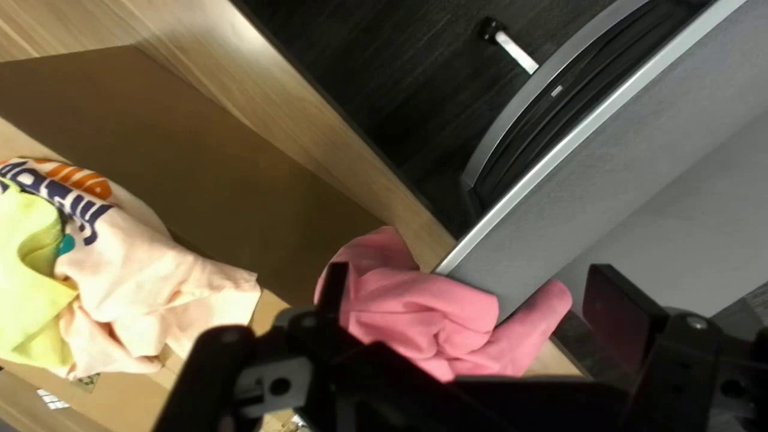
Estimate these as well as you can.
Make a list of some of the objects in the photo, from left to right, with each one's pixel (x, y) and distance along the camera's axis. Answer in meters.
1. yellow cloth: [31, 235], 0.382 m
2. pink cloth: [140, 291], 0.390 m
3. cardboard box: [227, 194], 0.502 m
4. pink cloth: [446, 326], 0.290 m

